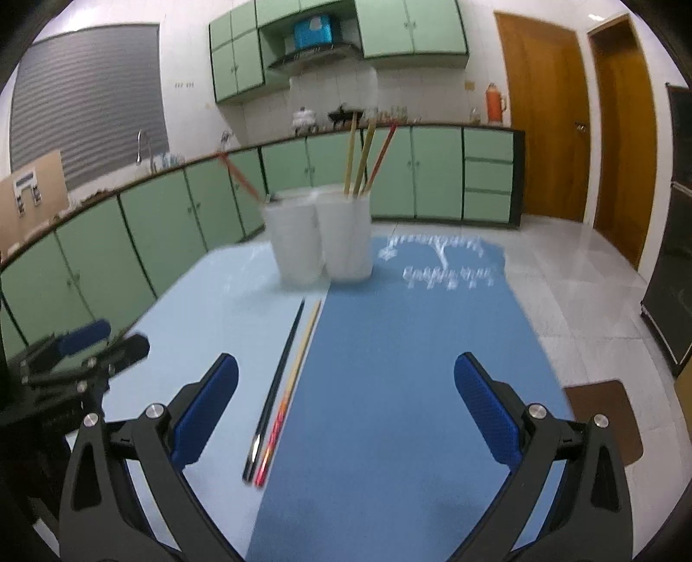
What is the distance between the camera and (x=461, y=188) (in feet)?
5.630

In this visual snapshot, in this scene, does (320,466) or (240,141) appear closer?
(320,466)

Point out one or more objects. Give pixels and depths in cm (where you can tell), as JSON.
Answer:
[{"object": "black chopstick", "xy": [273, 389], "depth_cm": 22.5}, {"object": "brown seat", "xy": [621, 414]}]

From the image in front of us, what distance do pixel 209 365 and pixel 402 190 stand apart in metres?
1.901

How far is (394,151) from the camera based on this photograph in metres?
1.745

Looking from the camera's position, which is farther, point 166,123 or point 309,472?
point 166,123

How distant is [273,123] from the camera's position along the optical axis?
2.401 m

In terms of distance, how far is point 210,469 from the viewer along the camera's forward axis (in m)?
0.154

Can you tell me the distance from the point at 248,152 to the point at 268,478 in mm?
2323

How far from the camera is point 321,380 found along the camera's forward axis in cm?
23.4

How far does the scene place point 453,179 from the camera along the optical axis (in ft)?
5.604

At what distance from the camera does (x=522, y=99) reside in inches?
59.54

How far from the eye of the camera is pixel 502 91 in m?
1.551

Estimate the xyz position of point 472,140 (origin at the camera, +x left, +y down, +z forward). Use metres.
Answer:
(-0.876, -0.986, 1.497)

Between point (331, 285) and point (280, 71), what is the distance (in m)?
2.489

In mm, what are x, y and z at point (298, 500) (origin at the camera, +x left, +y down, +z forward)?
(34, 152, 136)

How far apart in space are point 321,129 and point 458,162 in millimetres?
1390

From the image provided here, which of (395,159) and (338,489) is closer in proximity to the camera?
(338,489)
